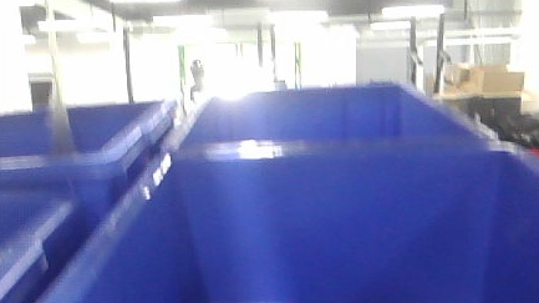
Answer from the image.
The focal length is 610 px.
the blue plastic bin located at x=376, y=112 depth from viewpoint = 1.04 metres.
